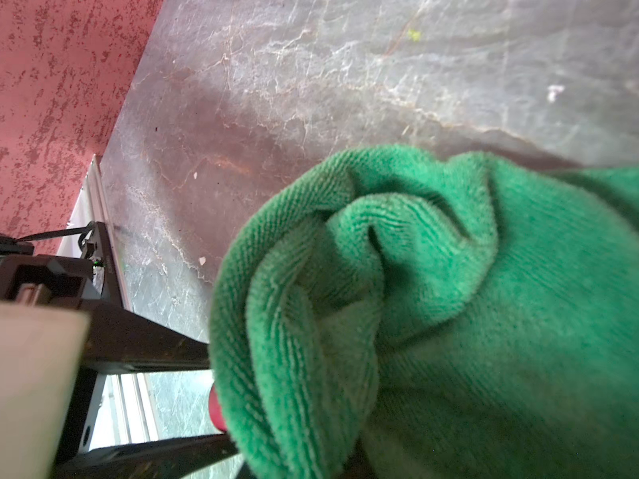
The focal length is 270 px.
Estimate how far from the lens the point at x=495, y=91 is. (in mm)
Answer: about 107mm
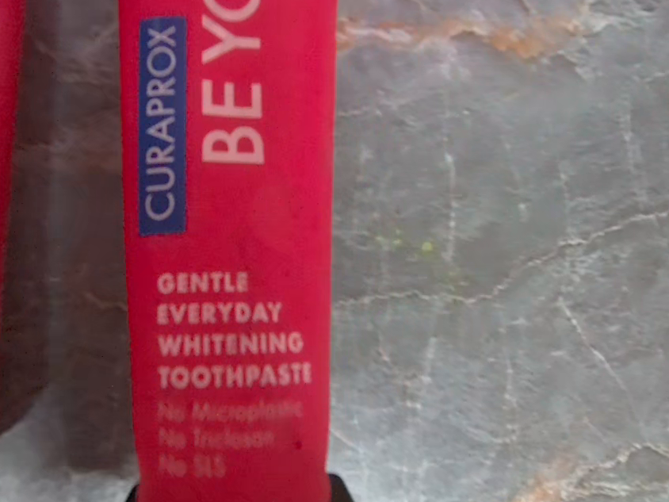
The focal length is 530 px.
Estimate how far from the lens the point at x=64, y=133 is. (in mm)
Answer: about 93mm
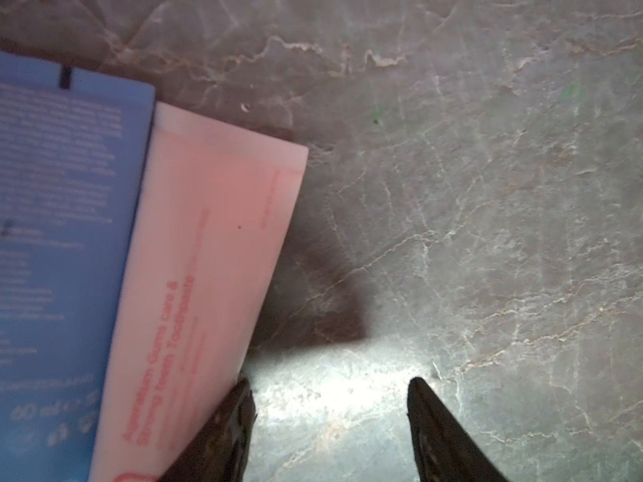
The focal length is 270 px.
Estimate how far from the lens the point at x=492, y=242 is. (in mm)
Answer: about 118mm
